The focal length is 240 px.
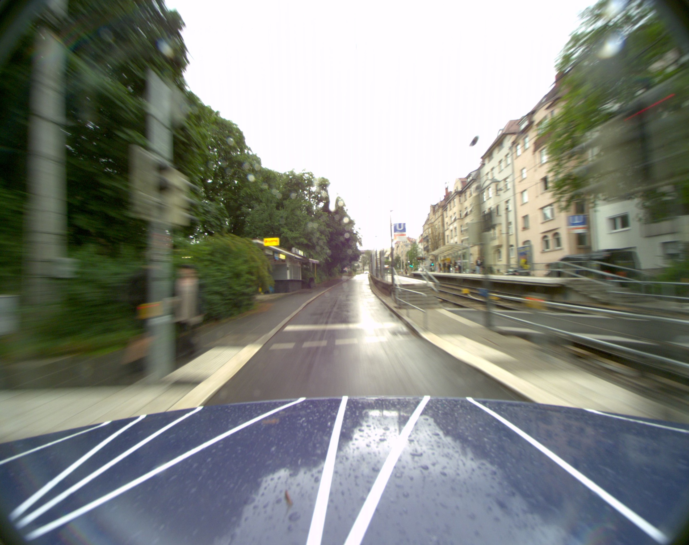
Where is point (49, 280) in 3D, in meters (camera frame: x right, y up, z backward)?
(-7.39, -0.12, -6.03)

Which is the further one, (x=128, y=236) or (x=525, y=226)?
(x=525, y=226)

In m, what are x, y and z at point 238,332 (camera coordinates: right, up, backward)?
(-3.04, -1.60, -6.84)

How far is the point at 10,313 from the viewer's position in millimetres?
4388

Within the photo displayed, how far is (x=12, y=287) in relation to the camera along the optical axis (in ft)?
20.9

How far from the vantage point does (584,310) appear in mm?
9800

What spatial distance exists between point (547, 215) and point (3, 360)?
37882mm

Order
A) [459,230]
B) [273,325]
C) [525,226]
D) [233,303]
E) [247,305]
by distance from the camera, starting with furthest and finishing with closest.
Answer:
[459,230] > [525,226] > [247,305] > [233,303] > [273,325]

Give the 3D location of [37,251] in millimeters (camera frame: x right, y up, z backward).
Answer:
(-7606, 586, -5966)

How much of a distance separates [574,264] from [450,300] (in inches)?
259

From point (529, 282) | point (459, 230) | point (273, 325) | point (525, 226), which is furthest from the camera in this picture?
point (459, 230)

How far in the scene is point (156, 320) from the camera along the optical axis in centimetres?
335

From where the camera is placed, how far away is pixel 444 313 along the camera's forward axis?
35.4 ft

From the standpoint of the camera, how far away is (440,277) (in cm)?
3348

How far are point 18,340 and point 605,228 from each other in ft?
110

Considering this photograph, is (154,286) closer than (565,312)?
Yes

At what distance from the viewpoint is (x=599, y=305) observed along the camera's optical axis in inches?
404

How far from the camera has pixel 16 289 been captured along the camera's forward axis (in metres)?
6.36

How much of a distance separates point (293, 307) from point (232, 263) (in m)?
3.37

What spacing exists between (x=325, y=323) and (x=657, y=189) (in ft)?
23.9

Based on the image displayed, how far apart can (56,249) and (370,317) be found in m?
9.25

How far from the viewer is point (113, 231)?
27.1 feet

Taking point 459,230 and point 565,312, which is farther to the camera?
point 459,230
